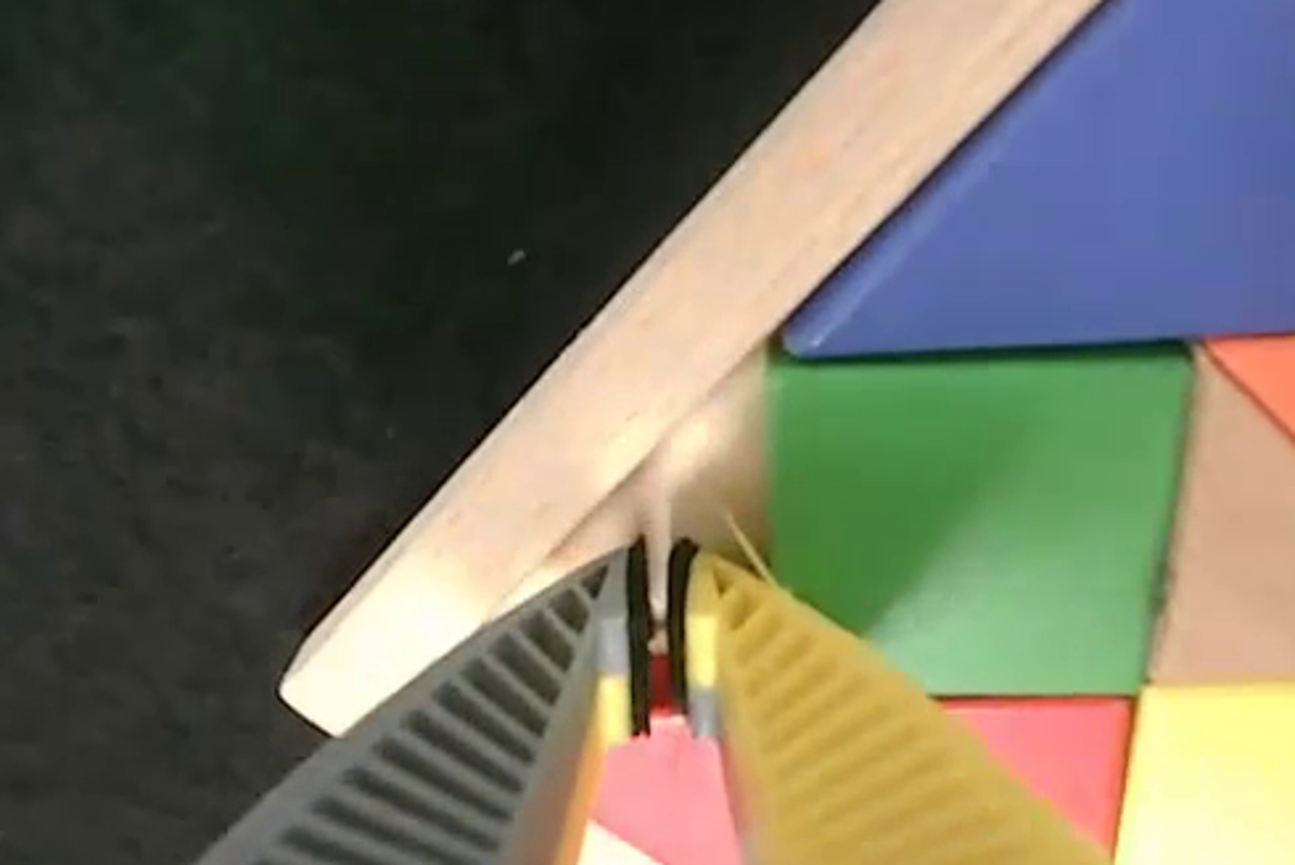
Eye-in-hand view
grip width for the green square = 4.1 centimeters
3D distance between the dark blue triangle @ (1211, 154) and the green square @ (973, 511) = 4.1 centimeters
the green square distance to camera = 12.5 centimeters
